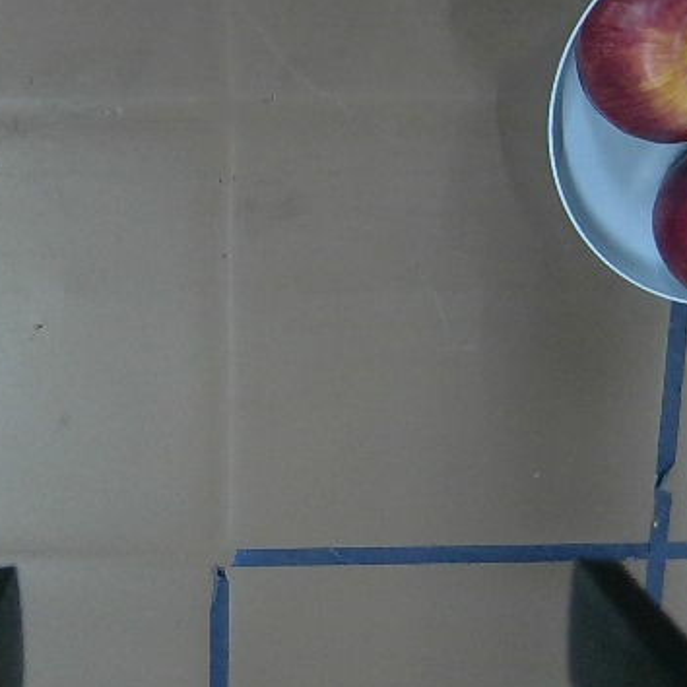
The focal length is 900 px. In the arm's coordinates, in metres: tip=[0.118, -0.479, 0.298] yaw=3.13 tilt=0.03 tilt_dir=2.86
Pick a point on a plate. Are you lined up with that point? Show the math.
Plate: pixel (610, 171)
Spot straight below the gripper: (237, 312)
Error right in the image ≈ 0.183 m
Error up in the image ≈ 0.066 m
Image right, in the arm's axes = (cos(yaw), sin(yaw)) = (cos(3.13), sin(3.13)) = (-1.000, 0.012)
Image up, in the arm's axes = (-sin(yaw), cos(yaw)) = (-0.012, -1.000)
Move = error right · image right + error up · image up = 0.183 · (-1.000, 0.012) + 0.066 · (-0.012, -1.000) = (-0.184, -0.064) m
Goal = tip + move = (0.118, -0.479) + (-0.184, -0.064) = (-0.066, -0.543) m
Distance to move = √((-0.184)² + (-0.064)²) = 0.195 m
Lined up (within 0.02 m)? 0.195 ≥ 0.02, so no
